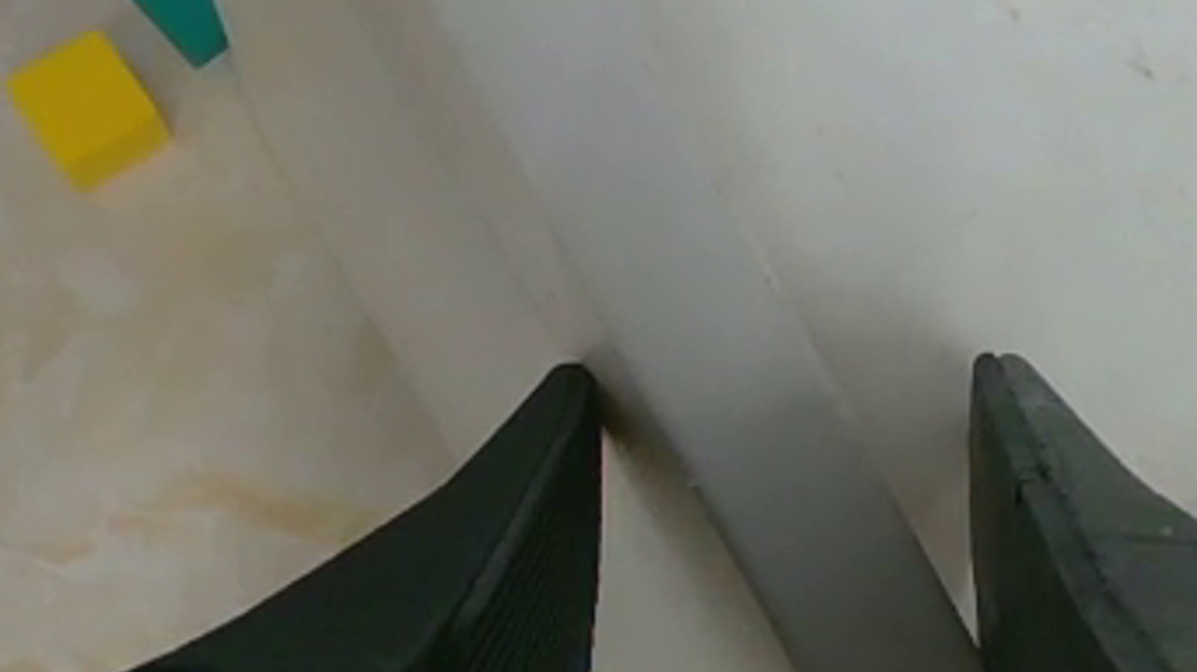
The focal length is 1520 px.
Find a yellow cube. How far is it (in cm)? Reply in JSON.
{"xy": [85, 103], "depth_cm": 34.7}
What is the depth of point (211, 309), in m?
0.364
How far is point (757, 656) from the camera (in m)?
0.133
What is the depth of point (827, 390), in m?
0.126
